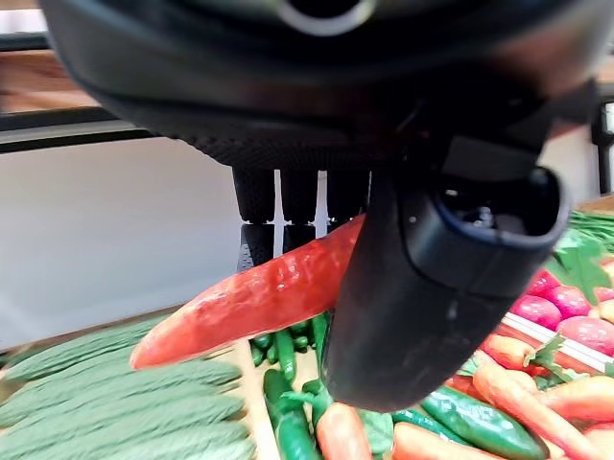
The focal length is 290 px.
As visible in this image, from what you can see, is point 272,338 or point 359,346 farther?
point 272,338

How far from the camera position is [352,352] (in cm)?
7.0

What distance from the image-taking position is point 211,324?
9.6 cm

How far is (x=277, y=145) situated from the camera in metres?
0.063

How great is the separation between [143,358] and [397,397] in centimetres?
8.6

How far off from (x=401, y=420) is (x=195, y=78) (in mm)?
372

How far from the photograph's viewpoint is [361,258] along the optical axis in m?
0.064

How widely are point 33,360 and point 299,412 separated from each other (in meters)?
0.395

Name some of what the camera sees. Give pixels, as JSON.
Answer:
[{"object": "red carrot", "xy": [259, 297]}]

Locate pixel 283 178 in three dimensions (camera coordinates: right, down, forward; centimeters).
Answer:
(-1.7, -2.8, 12.9)

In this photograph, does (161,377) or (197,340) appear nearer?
(197,340)

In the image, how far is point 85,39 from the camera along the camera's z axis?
39 millimetres

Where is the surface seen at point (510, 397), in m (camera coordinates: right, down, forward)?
(0.191, 0.158, 0.293)

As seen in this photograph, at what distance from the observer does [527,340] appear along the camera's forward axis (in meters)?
0.361

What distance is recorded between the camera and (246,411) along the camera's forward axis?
0.350 m

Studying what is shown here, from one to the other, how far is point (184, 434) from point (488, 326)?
37.1 centimetres

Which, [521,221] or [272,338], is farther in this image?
[272,338]

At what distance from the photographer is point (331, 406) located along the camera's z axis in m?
0.309
